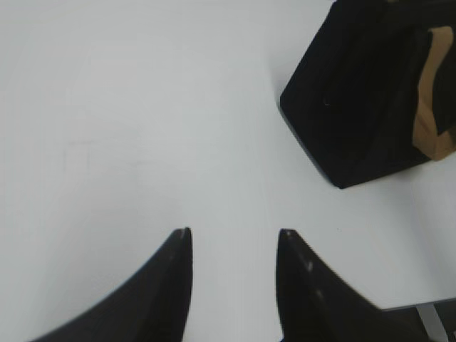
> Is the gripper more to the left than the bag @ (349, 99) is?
yes
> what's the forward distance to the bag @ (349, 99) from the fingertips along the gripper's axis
8.7 inches
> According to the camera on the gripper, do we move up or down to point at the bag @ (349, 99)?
up
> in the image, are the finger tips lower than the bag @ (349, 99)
yes
